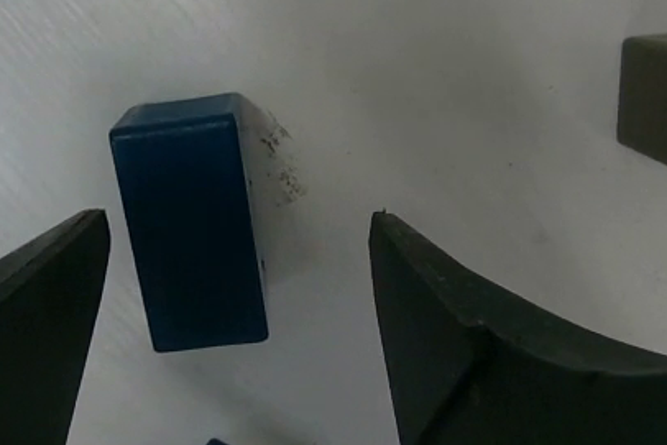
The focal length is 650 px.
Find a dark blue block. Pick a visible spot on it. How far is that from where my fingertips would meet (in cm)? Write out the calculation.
Where the fingertips would meet: pixel (235, 226), depth ≈ 14.9 cm
Dark blue block: pixel (174, 148), depth ≈ 14.9 cm
Forward = object depth − fingertip depth = 14.9 − 14.9 = 0.0 cm
Right of the fingertips ≈ -1.4 cm
Down from the fingertips ≈ -1.8 cm
Distance = √(forward² + right² + down²) = √(0.0² + (-1.4)² + (-1.8)²) = 2.3 cm
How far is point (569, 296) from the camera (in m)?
0.191
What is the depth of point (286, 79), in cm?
17.4
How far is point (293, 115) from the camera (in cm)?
17.6
